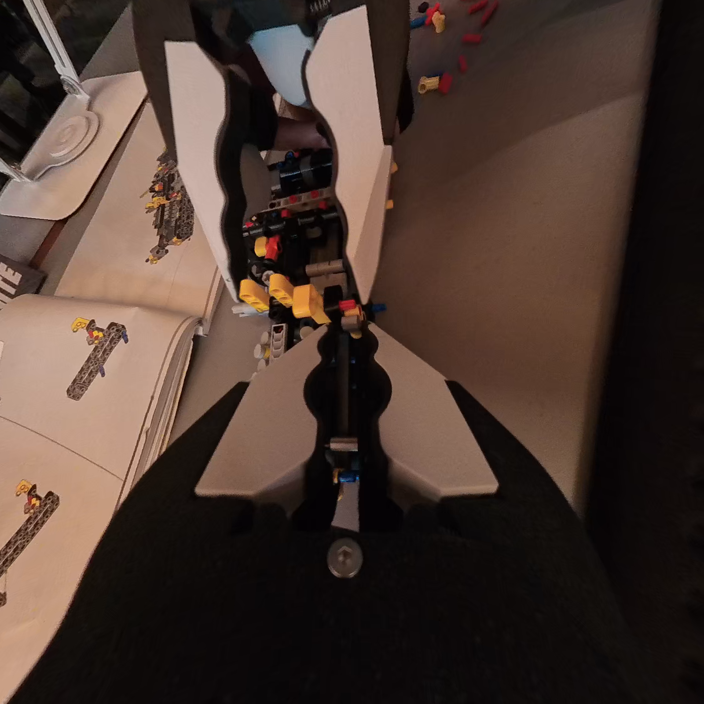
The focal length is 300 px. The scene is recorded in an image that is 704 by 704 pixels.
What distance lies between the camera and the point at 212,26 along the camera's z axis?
0.11 metres

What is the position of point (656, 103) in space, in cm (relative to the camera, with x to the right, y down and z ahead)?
(17.8, -14.5, 17.3)

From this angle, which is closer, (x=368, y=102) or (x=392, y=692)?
(x=392, y=692)

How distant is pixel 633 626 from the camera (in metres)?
0.11

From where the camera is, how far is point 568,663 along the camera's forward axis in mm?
39

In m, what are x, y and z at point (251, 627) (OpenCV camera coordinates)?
(-0.014, 0.039, 0.042)

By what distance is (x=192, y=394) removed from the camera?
211 millimetres

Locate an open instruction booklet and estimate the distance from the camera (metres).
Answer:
(95,381), 0.225 metres

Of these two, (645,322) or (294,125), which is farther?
(294,125)

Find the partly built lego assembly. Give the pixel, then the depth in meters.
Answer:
[297, 228], 0.183 meters

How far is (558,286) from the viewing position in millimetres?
166

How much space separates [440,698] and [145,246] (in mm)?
335

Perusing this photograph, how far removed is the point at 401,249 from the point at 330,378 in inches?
4.24

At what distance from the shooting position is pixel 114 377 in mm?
220

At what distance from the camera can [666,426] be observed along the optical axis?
0.12 metres

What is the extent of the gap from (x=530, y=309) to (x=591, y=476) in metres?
0.09

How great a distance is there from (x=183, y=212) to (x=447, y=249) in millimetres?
238

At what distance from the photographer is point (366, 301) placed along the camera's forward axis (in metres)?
0.14

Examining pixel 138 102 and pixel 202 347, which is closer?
pixel 202 347
